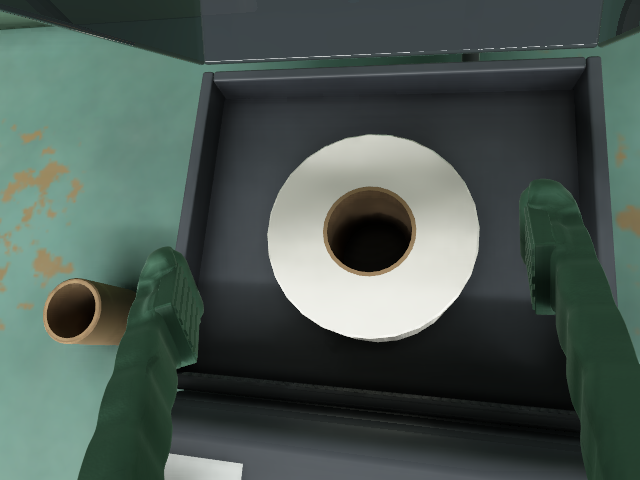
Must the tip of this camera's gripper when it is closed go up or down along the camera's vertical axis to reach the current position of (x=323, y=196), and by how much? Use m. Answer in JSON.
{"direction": "up", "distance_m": 0.026}

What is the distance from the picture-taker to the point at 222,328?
10.97 inches

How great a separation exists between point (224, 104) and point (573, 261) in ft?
0.85

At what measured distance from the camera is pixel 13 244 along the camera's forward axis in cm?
42.8

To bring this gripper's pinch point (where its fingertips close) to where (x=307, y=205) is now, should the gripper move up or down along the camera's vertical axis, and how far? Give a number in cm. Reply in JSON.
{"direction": "up", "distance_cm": 2.1}

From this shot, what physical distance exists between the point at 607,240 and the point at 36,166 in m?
0.48

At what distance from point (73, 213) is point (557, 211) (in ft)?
1.36

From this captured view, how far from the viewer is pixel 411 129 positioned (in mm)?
287

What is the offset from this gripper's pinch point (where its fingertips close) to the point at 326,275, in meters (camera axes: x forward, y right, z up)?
(0.036, -0.008, -0.012)

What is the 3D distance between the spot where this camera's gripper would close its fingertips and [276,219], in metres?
0.06

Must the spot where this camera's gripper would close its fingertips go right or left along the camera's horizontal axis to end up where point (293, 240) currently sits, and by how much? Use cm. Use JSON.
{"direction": "left", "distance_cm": 2.4}

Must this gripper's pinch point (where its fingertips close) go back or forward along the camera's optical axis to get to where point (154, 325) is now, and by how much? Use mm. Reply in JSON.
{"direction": "back", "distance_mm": 36}

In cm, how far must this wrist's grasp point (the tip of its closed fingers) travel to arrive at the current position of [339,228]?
7.0

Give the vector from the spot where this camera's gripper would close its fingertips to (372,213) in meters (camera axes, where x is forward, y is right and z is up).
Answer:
(0.079, 0.018, 0.019)

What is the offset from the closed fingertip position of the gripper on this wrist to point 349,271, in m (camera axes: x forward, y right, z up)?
(0.035, 0.002, -0.010)

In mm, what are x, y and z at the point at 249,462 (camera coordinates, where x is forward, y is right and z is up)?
(188, -29, -92)

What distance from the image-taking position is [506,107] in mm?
279

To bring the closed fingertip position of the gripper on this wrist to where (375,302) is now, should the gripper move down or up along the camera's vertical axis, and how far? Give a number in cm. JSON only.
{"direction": "down", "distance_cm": 2.4}

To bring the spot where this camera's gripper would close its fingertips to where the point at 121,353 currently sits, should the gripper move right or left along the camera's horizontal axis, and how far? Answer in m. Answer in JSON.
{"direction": "left", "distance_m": 0.067}

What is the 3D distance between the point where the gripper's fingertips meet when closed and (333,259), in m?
0.04
